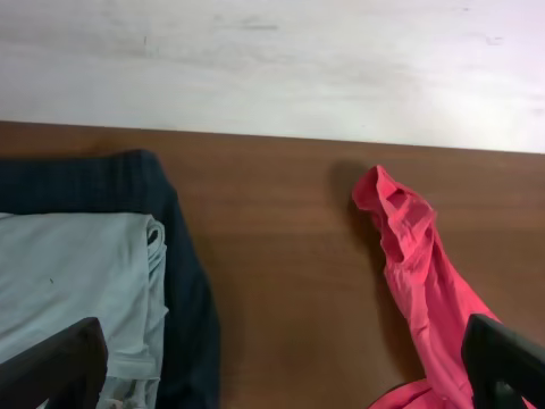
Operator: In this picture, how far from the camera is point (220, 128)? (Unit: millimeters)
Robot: Roughly 505 mm from the viewpoint.
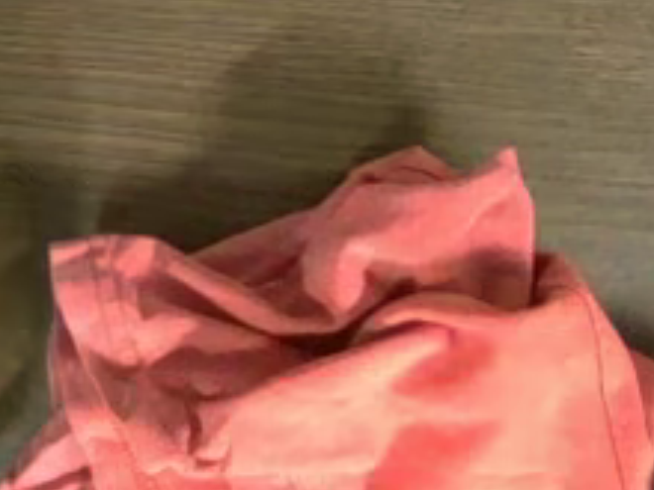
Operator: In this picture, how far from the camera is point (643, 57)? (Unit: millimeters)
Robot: Roughly 334 mm from the viewpoint.
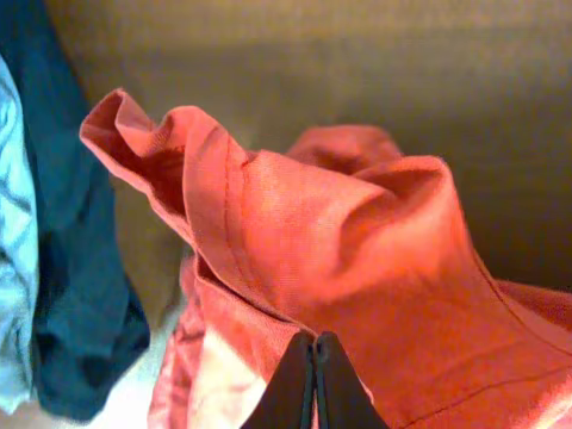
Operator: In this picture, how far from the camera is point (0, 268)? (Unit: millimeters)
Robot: Roughly 241 mm from the viewpoint.
